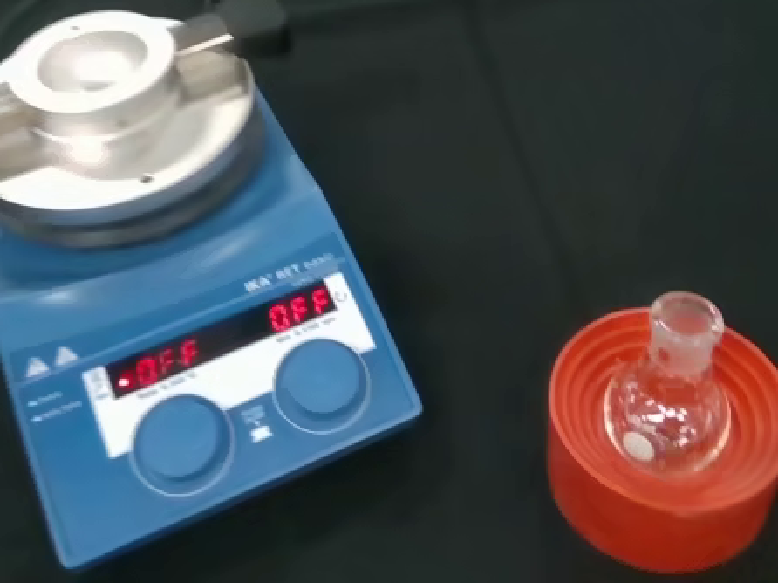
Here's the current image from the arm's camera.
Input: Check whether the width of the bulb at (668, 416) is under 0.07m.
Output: Yes.
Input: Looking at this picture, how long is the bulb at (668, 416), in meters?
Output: 0.072
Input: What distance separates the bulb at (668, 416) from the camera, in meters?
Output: 0.416
